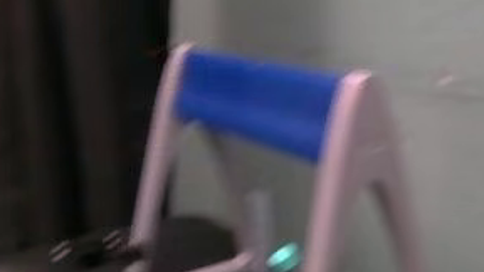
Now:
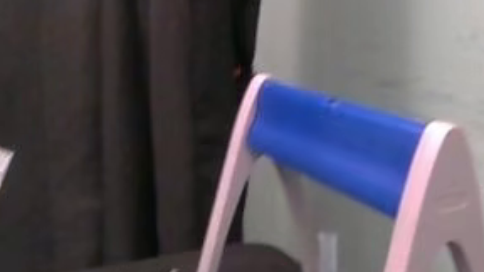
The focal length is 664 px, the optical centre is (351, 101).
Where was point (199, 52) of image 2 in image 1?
[116, 30]
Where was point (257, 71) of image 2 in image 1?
[179, 43]
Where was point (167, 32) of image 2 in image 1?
[82, 11]
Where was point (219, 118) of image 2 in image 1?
[141, 95]
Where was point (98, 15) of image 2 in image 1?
out of view
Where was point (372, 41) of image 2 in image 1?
[289, 12]
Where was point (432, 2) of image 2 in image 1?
out of view
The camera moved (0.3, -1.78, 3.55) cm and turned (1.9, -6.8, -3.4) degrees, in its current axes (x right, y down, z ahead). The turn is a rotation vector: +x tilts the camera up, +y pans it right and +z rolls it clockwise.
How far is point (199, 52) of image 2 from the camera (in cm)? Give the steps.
Match in image 1: (116, 30)
Lens distortion: small
With the camera's turn undone = (116, 30) rotated by (-1.9, 6.8, 3.4) degrees = (206, 43)
Disparity in y = 43 - 52 = -9 px, too small to triangulate
Estimated depth ≈ 101.7 cm
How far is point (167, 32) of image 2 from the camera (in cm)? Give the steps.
Match in image 1: (82, 11)
Lens distortion: small
With the camera's turn undone = (82, 11) rotated by (-1.9, 6.8, 3.4) degrees = (176, 24)
Disparity in x = 176 - 167 = 9 px, too small to triangulate
Estimated depth ≈ 99.6 cm
